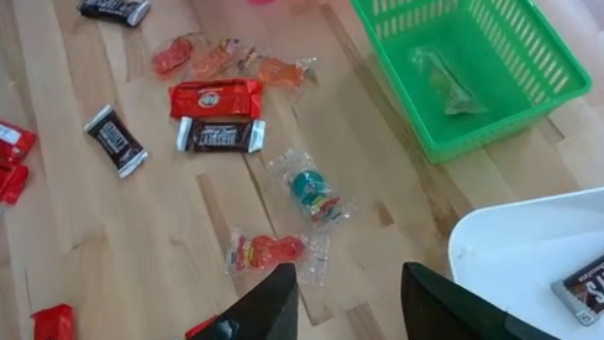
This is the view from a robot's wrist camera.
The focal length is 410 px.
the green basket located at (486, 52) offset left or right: 12.4 centimetres right
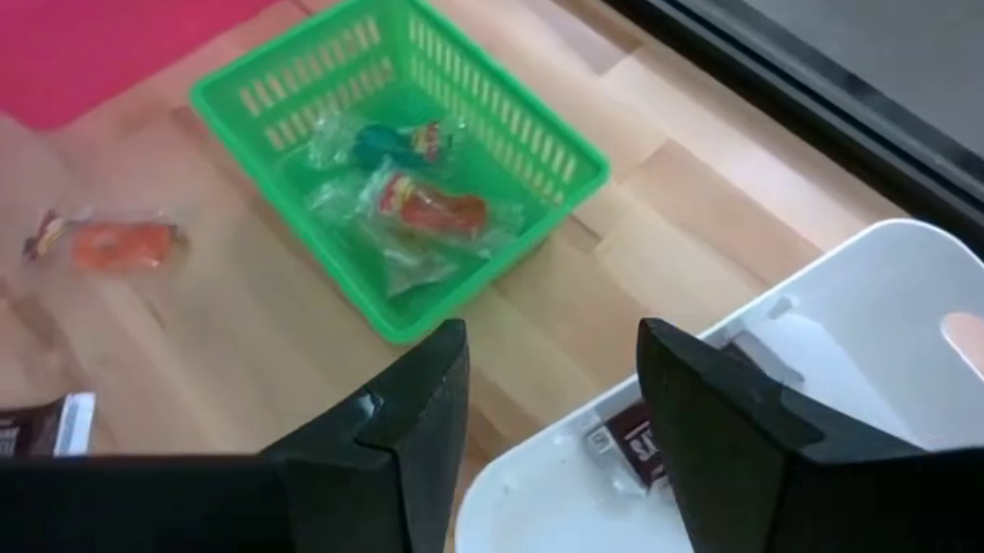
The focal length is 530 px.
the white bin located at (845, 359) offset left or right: 13.8 centimetres right
